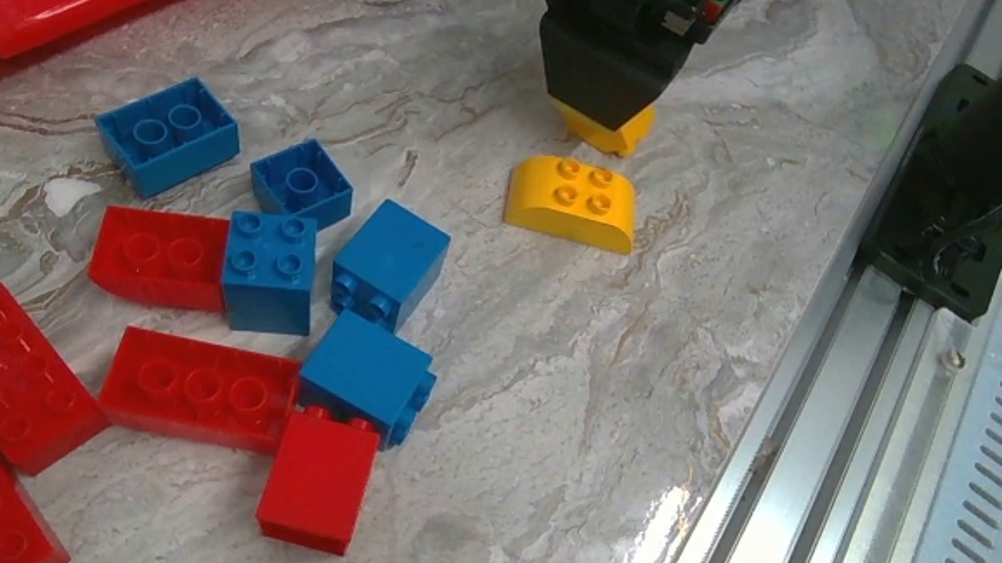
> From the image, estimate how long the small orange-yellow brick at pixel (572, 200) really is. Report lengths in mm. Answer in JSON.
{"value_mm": 60}
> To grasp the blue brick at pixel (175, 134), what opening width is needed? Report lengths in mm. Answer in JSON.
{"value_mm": 50}
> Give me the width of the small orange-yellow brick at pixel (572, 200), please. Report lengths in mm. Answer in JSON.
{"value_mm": 35}
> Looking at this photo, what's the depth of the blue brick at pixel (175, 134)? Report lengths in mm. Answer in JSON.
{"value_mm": 287}
